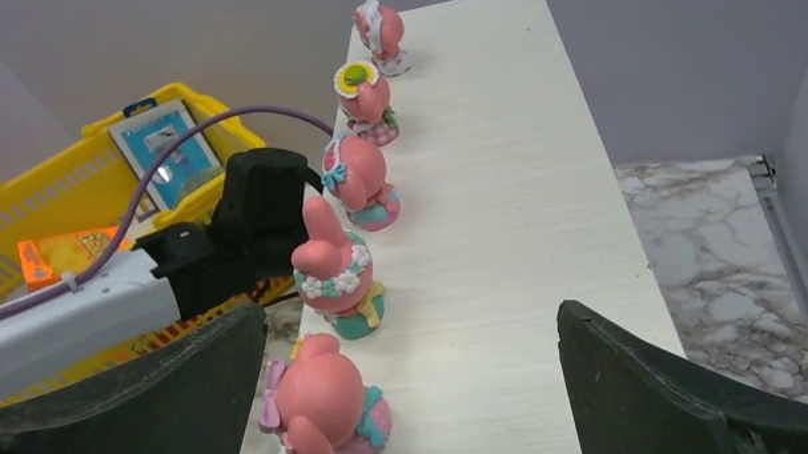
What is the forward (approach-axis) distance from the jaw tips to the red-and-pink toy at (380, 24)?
around 33.5cm
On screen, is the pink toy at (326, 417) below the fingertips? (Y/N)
Y
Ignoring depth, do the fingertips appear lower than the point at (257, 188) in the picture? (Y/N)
Y
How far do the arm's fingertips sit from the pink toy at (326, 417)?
around 8.3cm
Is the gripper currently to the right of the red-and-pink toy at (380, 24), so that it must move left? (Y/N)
Y
